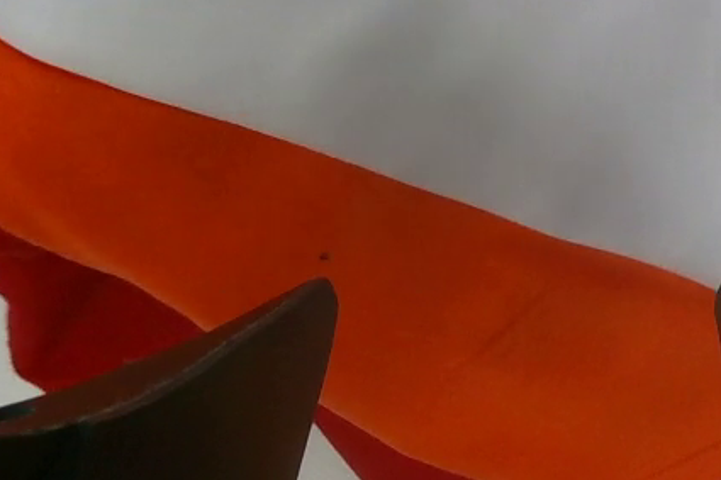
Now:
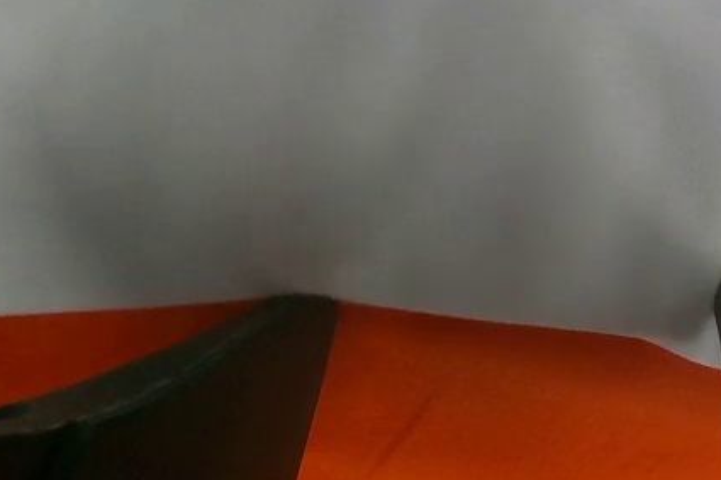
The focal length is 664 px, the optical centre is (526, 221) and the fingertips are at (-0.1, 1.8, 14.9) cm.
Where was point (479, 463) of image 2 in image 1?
[542, 373]
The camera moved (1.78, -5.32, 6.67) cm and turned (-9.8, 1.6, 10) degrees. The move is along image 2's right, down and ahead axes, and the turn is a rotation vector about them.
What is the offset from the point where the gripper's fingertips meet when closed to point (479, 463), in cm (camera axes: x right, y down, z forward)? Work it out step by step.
In image 1: (542, 373)
Lens distortion: small
With the camera's turn undone = (542, 373) rotated by (9.8, -1.6, -10) degrees = (539, 254)
Parallax in y = 254 - 463 = -209 px
Pixels from centre = 254 - 221 = 33 px
Depth = (focal length × move down - pixels from centre × move ahead) / parallax = (664 × (-5.32) - 33 × 6.67) / (-209) = (-3532.48 - 220.11) / (-209) = -3752.59 / (-209) = 18.0 cm
Right of the camera = (x - centre x) × depth / focal length = (479 - 526) × 18.0 / 664 = -1.3 cm
Down from the camera = (y - centre y) × depth / focal length = (463 - 221) × 18.0 / 664 = 6.6 cm
Offset = (right, down, depth) - fingertips = (-1.3, 6.6, 18.0) - (-0.1, 1.8, 14.9) = (-1.2, 4.8, 3.1) cm
Would the fingertips close on that exact spot? no
